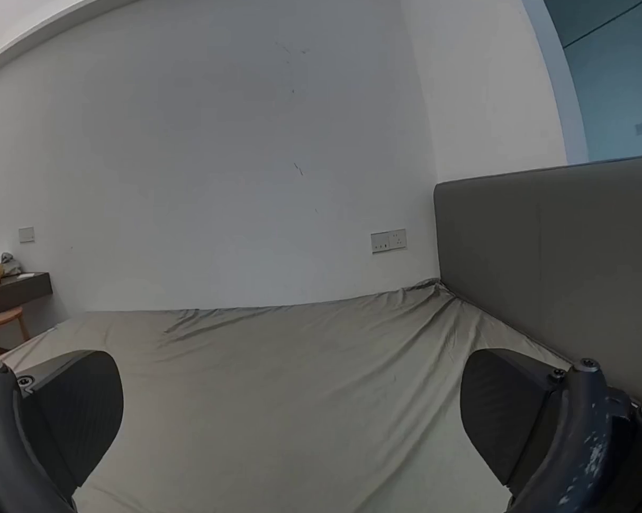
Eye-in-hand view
Prompt: Going by depth from the camera, is the surface at (252, 363) the nearer one relative to the surface at (243, 401)? Answer yes or no.
Response: no

Prompt: Give me the depth of the surface at (260, 66). In feet, please.
Response: 4.1

Prompt: Estimate the distance between the camera and the surface at (314, 6). In feet, please.
Response: 3.9

Prompt: Tell me the distance from the viewpoint to the surface at (57, 301). In feet, please.
Response: 4.5

Prompt: How far back from the lens is the surface at (197, 212), in feet?
Response: 4.4

Prompt: 3 ft — is the surface at (343, 286) closer than that to the camera? Answer yes or no.
Response: no

Prompt: In the actual world, the surface at (57, 301) is how far from the surface at (243, 401), in feet?
Response: 5.1

